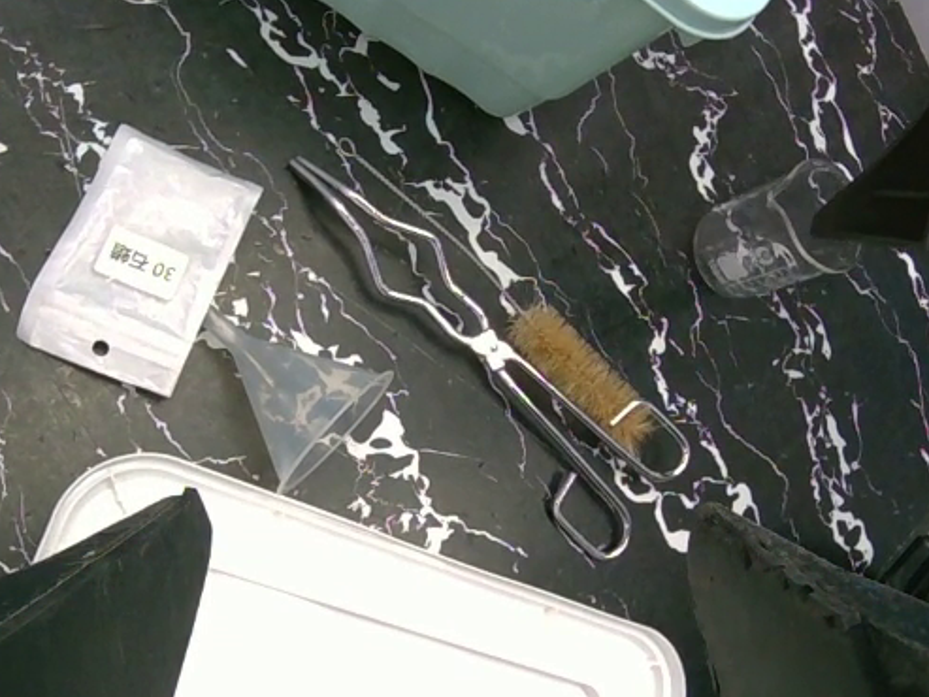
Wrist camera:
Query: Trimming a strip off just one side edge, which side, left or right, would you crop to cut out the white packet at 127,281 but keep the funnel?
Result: left
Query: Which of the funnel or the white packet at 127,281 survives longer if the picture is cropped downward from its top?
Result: the funnel
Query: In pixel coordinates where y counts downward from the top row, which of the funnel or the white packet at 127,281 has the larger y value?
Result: the funnel
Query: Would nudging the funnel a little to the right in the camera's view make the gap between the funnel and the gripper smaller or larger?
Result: smaller
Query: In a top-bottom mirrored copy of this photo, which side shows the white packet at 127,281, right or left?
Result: left
